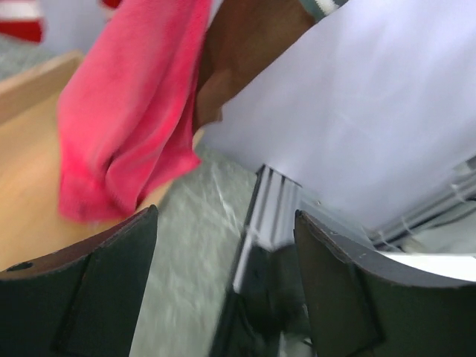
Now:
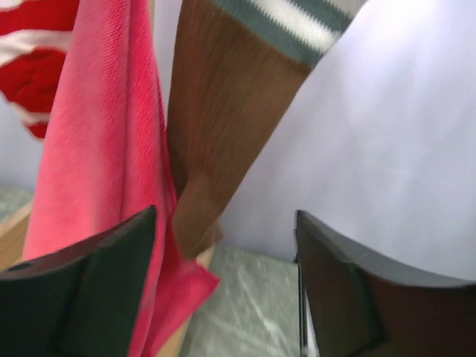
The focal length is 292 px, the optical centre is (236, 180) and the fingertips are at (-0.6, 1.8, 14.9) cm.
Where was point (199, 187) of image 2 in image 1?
[223, 78]
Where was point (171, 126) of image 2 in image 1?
[211, 31]
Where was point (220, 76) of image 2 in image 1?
[262, 8]
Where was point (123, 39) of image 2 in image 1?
out of view
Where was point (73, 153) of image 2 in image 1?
[140, 26]
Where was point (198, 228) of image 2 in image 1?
[215, 104]
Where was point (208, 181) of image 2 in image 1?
[231, 74]
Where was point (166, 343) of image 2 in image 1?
[155, 190]
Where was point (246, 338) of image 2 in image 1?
[208, 209]
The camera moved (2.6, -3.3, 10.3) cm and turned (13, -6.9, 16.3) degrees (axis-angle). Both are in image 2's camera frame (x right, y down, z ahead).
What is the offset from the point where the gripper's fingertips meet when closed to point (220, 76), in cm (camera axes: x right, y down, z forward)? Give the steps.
Match in image 1: (262, 8)
Lens distortion: small
Without the rotation = (262, 8) rotated by (-13, 6.9, -16.3) degrees = (257, 81)
Shift in x = 257 - 220 = 37 px
Pixels from centre = 257 - 236 = 21 px
Depth = (focal length * move right - pixels from centre * move ahead) / shift = (292 * 2.6 - 21 * 10.3) / 37 = (759.2 - 216.3) / 37 = 542.9 / 37 = 14.7 cm
Right of the camera = (x - centre x) * depth / focal length = (220 - 236) * 14.7 / 292 = -0.8 cm
Down from the camera = (y - centre y) * depth / focal length = (76 - 180) * 14.7 / 292 = -5.2 cm
From the fingertips = (right, down, depth) - fingertips = (-0.8, -5.2, 14.7) - (-0.6, 1.8, 14.9) = (-0.2, -7.0, -0.2) cm
Would the fingertips close on that exact spot? no
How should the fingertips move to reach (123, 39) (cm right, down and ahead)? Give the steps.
Match in image 1: out of view, so can't triangulate
Estimated depth ~ 15.8 cm
Right of the camera = (x - centre x) * depth / focal length = (123 - 236) * 15.8 / 292 = -6.1 cm
Down from the camera = (y - centre y) * depth / focal length = (39 - 180) * 15.8 / 292 = -7.6 cm
From the fingertips = (right, down, depth) - fingertips = (-6.1, -7.6, 15.8) - (-0.6, 1.8, 14.9) = (-5.5, -9.4, 0.9) cm
Would the fingertips close on that exact spot? no
